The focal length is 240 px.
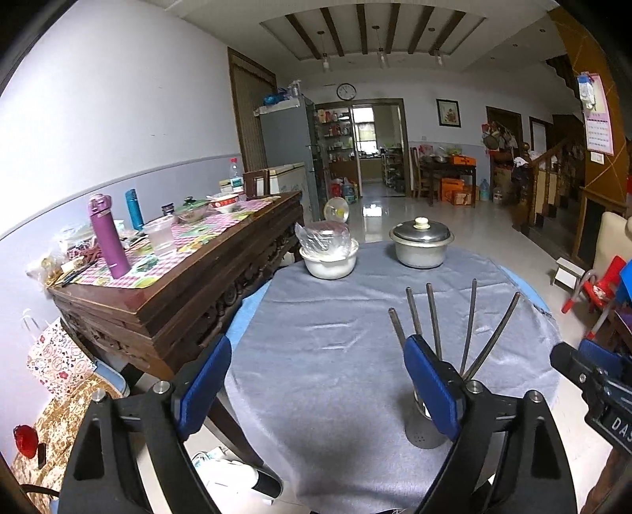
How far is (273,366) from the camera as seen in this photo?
45.8 centimetres

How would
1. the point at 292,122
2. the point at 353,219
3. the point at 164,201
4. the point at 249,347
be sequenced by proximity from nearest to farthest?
1. the point at 249,347
2. the point at 164,201
3. the point at 292,122
4. the point at 353,219

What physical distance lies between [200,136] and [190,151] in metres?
0.210

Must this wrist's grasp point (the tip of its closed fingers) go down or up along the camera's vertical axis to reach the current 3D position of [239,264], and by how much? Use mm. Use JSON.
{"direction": "up", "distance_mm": 54}

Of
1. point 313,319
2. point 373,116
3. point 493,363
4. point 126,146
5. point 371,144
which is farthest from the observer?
point 371,144

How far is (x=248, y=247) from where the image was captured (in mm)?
707

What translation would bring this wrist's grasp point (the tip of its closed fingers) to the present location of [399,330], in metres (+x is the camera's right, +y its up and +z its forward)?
(0.084, -0.024, 0.096)

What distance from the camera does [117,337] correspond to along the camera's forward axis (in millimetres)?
411

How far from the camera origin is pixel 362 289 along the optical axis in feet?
2.206

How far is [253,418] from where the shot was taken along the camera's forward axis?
0.353m

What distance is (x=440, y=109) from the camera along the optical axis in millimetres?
3509

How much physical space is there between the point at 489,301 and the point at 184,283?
73.6cm

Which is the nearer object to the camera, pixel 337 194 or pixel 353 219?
pixel 353 219

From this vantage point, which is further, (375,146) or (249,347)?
(375,146)

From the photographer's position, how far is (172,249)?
53.9cm

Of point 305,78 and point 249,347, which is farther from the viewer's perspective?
point 305,78

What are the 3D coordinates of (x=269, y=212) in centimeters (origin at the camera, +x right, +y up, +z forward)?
(-15.9, 20.6, 82.6)

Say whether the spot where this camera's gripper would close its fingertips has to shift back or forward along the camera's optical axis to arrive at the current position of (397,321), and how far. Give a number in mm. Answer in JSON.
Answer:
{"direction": "forward", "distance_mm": 93}

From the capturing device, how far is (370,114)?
4108mm

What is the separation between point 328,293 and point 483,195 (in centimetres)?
490.9

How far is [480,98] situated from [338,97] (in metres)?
3.006

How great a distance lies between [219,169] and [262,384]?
221.2 centimetres

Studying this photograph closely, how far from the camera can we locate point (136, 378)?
1.113m

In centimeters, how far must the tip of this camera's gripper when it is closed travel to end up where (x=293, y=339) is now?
41.6

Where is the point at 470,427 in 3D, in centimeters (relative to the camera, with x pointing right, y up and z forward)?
(5.3, -5.4, 5.8)

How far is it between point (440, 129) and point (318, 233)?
185.92 inches

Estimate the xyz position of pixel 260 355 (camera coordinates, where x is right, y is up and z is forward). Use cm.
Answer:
(-11.7, -17.9, 48.8)
